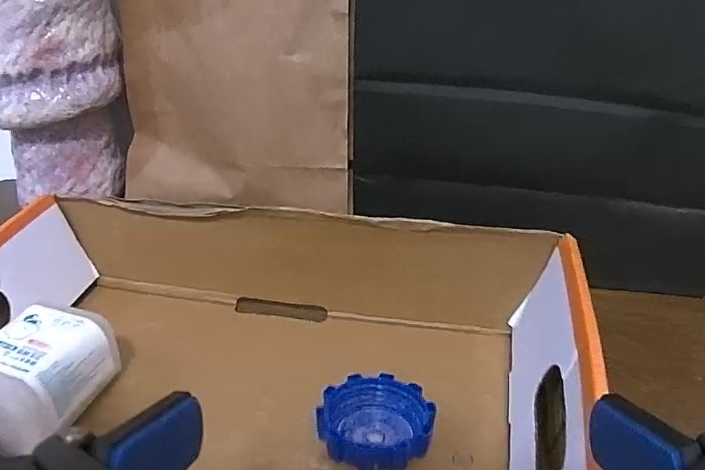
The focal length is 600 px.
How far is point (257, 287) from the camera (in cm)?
36.4
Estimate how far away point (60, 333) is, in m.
0.270
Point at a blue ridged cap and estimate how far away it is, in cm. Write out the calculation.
Pixel: (372, 422)
Edge pixels: (316, 426), (433, 420)
Apparent span = √((433 - 316)² + (426 - 420)²) = 117 px
Actual span ≈ 5.4 cm
Distance = focal length × actual span / apparent span = 600 × 5.4 / 117 = 27.7 cm
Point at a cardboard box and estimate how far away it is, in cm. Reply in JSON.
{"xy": [242, 309], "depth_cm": 36.5}
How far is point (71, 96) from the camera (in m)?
0.411
